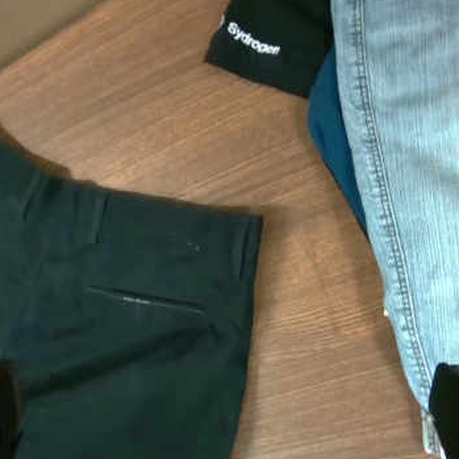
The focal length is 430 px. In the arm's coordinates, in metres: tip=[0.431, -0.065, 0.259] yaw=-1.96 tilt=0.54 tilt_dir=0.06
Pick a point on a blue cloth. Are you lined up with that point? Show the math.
Blue cloth: pixel (325, 121)
Spot straight below the gripper: (319, 285)
Error right in the picture ≈ 0.008 m
Error up in the picture ≈ 0.129 m
Picture right, in the arm's axes = (cos(yaw), sin(yaw)) = (cos(-1.96), sin(-1.96)) = (-0.379, -0.925)
Picture up, in the arm's axes = (-sin(yaw), cos(yaw)) = (0.925, -0.379)
Move = error right · picture right + error up · picture up = 0.008 · (-0.379, -0.925) + 0.129 · (0.925, -0.379) = (0.116, -0.056) m
Target = tip + move = (0.431, -0.065) + (0.116, -0.056) = (0.547, -0.121) m
Length of the move = √(0.116² + (-0.056)²) = 0.129 m
Lined up (within 0.02 m)? 0.129 ≥ 0.02, so no
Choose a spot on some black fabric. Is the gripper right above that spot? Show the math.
Black fabric: pixel (284, 17)
Spot straight below the gripper: (319, 285)
Error right in the picture ≈ -0.026 m
Error up in the picture ≈ 0.225 m
Picture right, in the arm's axes = (cos(yaw), sin(yaw)) = (cos(-1.96), sin(-1.96)) = (-0.379, -0.925)
Picture up, in the arm's axes = (-sin(yaw), cos(yaw)) = (0.925, -0.379)
Move = error right · picture right + error up · picture up = -0.026 · (-0.379, -0.925) + 0.225 · (0.925, -0.379) = (0.218, -0.061) m
Target = tip + move = (0.431, -0.065) + (0.218, -0.061) = (0.649, -0.126) m
Length of the move = √(0.218² + (-0.061)²) = 0.226 m
Lined up (within 0.02 m)? 0.226 ≥ 0.02, so no
